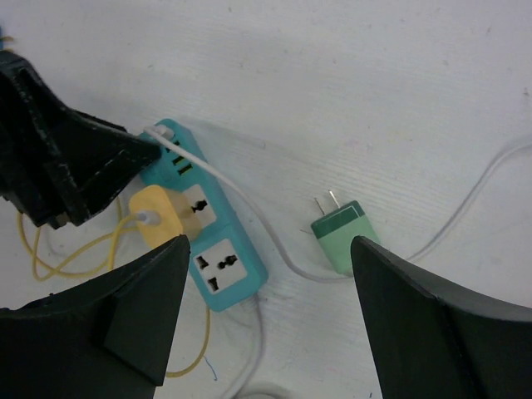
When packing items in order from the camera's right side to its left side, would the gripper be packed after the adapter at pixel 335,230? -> yes
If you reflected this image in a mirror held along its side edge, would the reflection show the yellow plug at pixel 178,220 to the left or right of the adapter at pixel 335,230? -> right
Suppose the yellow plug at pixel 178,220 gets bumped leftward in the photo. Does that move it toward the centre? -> no
